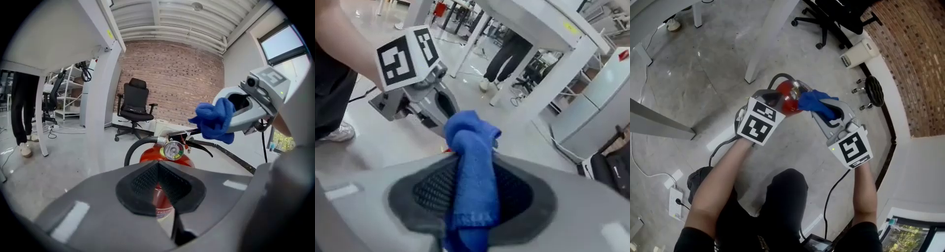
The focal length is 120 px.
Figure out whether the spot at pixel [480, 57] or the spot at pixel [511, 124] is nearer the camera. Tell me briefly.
The spot at pixel [511, 124] is nearer.
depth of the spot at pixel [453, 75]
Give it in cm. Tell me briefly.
About 115.6 cm.
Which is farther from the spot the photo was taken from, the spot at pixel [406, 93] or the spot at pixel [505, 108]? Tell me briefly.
The spot at pixel [505, 108] is farther.
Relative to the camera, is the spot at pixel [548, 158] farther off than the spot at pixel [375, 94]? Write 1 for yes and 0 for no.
1
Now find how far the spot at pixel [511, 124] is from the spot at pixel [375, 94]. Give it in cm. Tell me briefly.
Roughly 76.4 cm.
